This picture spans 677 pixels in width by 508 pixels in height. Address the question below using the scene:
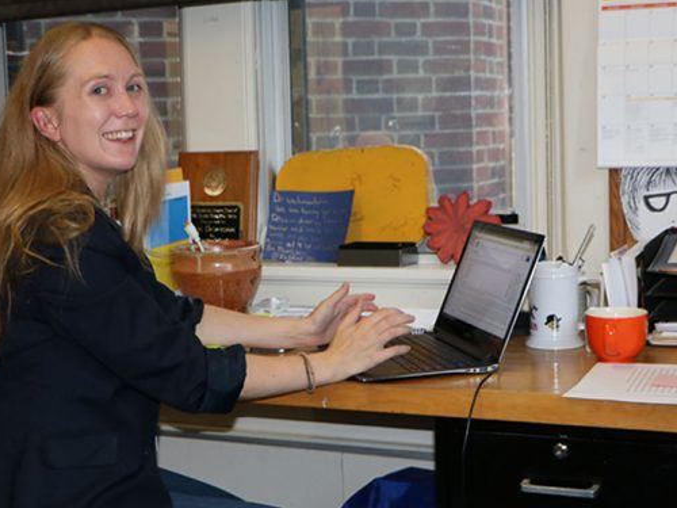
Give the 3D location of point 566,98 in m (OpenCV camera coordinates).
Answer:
(0.46, -0.31, 2.56)

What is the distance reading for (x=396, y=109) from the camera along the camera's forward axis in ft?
9.67

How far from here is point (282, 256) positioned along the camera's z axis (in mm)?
2888

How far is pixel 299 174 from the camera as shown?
2.92 meters

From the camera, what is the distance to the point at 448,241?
2690mm

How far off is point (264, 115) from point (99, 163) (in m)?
1.15

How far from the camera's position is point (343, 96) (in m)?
2.99

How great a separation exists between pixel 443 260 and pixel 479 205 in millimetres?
143

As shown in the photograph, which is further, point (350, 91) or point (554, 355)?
point (350, 91)

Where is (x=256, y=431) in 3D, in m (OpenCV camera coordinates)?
(-0.19, 0.41, 2.93)

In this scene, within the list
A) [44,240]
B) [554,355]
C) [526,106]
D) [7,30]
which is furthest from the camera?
[7,30]

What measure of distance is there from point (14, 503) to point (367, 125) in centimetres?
151

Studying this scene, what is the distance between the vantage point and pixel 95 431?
174 centimetres

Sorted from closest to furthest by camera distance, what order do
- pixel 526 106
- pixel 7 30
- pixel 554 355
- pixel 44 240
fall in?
pixel 44 240 < pixel 554 355 < pixel 526 106 < pixel 7 30

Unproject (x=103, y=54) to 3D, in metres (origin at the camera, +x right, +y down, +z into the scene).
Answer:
(-0.36, -0.30, 1.91)

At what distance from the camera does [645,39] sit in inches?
97.1

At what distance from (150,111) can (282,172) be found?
92cm

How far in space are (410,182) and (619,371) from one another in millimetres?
888

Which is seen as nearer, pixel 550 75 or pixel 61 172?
pixel 61 172

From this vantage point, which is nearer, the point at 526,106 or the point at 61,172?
the point at 61,172

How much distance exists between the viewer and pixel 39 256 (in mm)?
1701

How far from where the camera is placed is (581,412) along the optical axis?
188 cm

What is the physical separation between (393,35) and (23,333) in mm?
1471
